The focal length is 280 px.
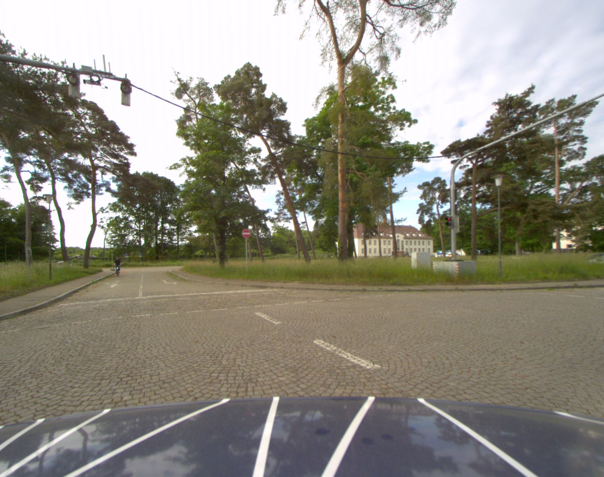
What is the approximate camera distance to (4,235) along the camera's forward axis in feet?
202

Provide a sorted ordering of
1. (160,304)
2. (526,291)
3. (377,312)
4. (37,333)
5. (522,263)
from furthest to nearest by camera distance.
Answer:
1. (522,263)
2. (526,291)
3. (160,304)
4. (377,312)
5. (37,333)

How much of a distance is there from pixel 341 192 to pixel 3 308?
17.7 metres

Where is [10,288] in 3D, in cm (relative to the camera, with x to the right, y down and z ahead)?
(-1313, 221, 1136)

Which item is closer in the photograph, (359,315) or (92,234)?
(359,315)

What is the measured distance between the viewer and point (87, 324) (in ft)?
22.5

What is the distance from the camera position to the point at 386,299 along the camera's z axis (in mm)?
11115

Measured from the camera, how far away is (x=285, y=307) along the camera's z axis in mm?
9184

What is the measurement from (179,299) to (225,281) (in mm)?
7513

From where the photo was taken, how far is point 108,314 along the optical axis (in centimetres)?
800

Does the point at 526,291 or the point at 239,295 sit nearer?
the point at 239,295

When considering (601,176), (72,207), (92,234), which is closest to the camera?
(92,234)

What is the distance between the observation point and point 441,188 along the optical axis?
76.5 m

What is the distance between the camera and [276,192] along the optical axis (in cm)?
2418

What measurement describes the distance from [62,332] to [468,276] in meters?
16.2

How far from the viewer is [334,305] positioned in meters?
9.73

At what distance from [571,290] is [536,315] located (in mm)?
7990

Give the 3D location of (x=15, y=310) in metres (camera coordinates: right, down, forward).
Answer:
(-9.71, 2.43, 8.50)

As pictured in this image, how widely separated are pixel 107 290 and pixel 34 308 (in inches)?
232

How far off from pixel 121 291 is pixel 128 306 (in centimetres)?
496

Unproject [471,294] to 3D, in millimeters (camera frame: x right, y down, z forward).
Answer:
(7218, 2474, 12751)

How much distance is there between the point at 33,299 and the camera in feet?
35.2
